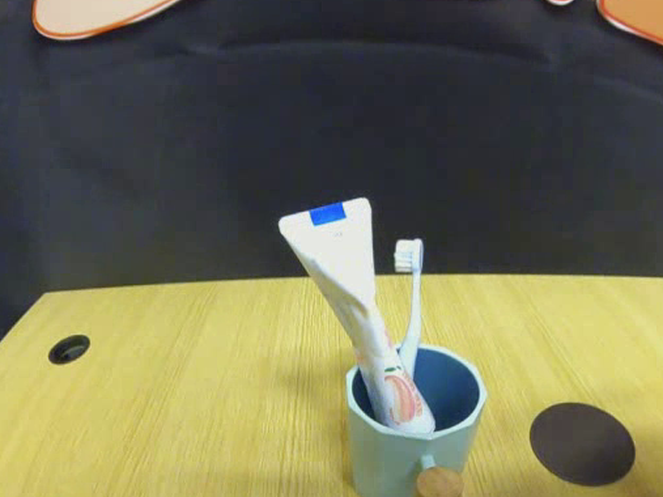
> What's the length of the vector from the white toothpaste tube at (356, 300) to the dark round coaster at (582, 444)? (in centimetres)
25.3
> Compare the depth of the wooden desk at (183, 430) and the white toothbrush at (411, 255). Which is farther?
wooden desk
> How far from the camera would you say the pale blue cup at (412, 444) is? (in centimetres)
19.5
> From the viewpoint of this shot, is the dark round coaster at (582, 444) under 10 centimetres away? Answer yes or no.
No.
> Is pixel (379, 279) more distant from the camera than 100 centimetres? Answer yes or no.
No.
